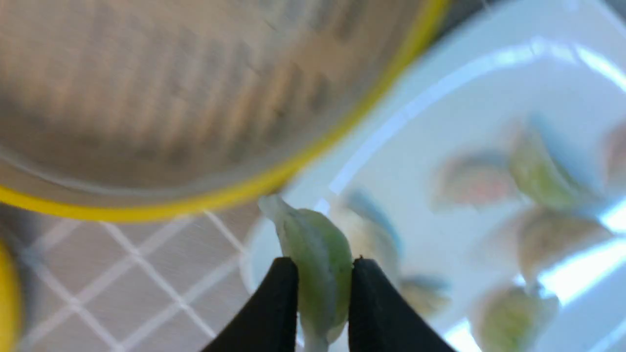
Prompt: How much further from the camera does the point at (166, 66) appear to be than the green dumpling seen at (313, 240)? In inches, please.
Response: 4.0 inches

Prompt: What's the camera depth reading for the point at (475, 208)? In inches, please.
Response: 9.5 inches

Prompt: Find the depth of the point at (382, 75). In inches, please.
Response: 8.3 inches

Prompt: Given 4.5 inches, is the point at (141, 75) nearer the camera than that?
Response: nope

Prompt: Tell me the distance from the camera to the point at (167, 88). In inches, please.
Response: 8.4 inches

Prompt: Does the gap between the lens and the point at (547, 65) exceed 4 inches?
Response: yep

